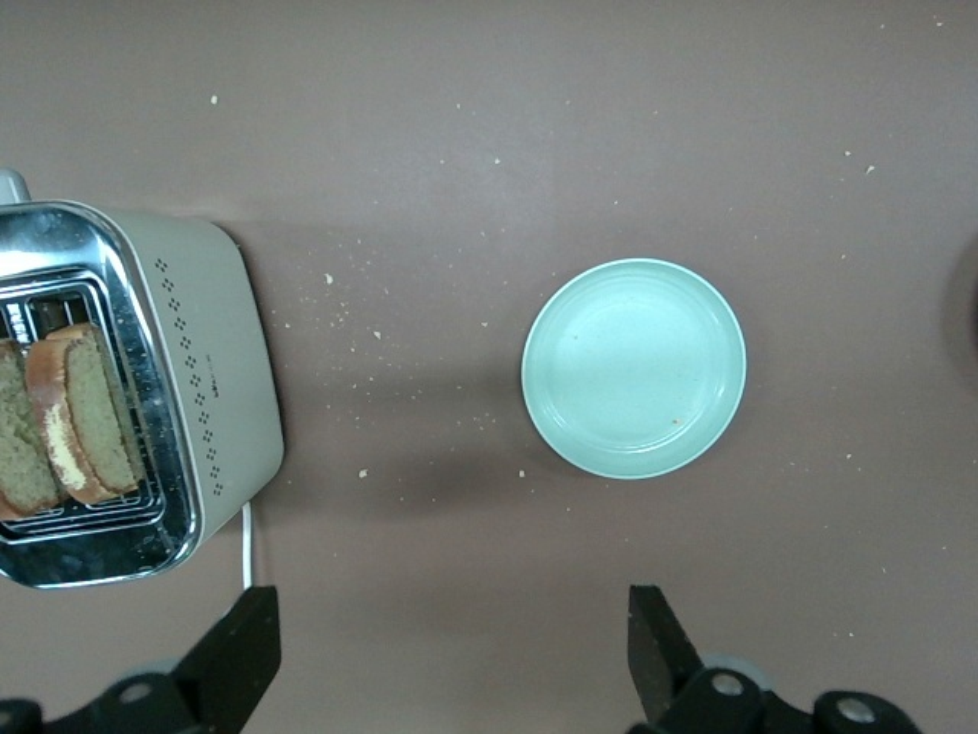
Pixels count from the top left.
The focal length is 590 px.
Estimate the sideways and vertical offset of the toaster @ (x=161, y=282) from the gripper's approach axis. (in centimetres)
left: 20.7, up: 10.2
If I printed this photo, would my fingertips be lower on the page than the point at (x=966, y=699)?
no
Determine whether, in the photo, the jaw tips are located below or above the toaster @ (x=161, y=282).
below
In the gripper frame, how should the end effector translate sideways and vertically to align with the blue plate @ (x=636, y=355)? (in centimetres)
right: 13.9, up: 4.6
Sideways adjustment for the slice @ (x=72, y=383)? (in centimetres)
left: 22.5
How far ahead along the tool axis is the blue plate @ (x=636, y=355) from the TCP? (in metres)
0.379
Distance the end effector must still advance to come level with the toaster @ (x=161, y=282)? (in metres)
0.227
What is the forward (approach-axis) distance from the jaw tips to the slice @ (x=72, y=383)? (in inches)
6.5
